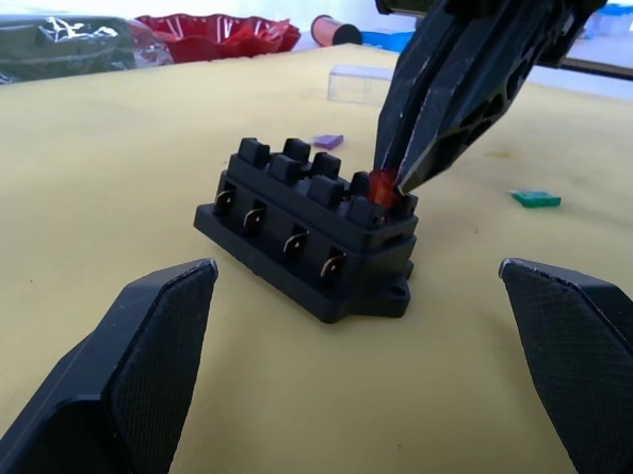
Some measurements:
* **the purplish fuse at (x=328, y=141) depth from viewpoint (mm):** 260
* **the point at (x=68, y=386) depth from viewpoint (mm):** 57
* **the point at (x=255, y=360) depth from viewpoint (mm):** 116
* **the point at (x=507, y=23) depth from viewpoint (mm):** 113
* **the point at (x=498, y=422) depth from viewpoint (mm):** 96
